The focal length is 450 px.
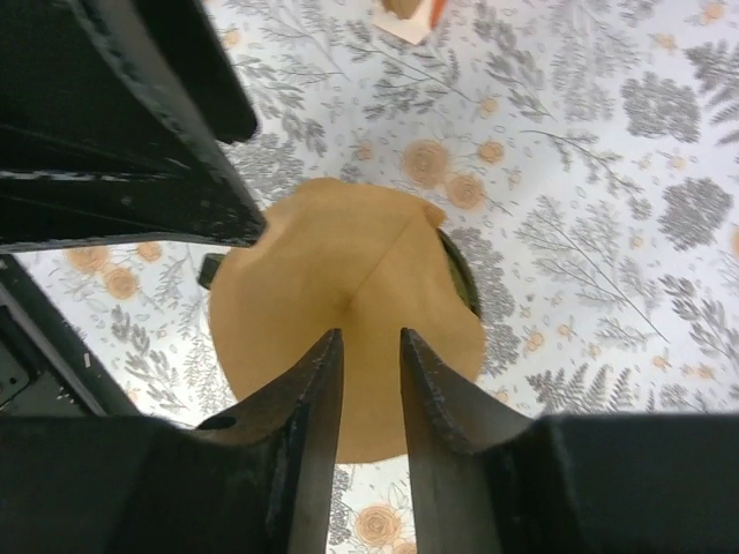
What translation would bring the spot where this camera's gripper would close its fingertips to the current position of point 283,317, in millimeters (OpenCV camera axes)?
(-31, -6, 15)

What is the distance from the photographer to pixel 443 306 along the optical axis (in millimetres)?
168

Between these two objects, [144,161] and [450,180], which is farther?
[450,180]

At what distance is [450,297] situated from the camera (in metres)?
0.17

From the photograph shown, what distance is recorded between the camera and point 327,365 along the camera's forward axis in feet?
0.35

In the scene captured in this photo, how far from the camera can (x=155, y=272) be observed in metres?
0.39

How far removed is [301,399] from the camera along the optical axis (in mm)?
86

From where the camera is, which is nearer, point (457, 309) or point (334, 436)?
point (334, 436)

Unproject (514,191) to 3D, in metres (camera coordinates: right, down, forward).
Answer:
(0.118, -0.077, 0.380)

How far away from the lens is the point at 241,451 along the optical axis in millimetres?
42

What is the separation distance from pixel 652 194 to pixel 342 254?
0.33 m

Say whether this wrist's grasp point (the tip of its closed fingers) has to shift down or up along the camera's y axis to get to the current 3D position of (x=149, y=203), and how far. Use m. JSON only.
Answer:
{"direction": "up", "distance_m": 0.040}

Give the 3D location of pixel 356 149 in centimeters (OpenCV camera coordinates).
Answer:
(-1.5, -11.1, 38.0)

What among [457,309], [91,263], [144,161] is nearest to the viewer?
[144,161]

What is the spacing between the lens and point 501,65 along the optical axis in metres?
0.37

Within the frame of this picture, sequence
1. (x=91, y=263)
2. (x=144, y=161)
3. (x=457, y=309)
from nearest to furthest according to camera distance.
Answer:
(x=144, y=161) < (x=457, y=309) < (x=91, y=263)

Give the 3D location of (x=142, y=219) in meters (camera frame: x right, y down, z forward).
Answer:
(-0.062, -0.017, 0.121)

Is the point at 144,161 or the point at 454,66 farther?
the point at 454,66

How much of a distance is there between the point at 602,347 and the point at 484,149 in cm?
20.0

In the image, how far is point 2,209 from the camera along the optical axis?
0.10 metres

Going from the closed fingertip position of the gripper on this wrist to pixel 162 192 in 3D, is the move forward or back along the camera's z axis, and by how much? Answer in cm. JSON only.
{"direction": "back", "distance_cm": 3.4}

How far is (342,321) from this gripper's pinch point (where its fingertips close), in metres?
0.02

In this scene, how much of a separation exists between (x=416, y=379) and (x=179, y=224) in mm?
79

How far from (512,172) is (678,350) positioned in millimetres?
213

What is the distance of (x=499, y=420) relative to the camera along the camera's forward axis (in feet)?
0.24

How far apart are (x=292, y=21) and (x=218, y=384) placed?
1.041 feet
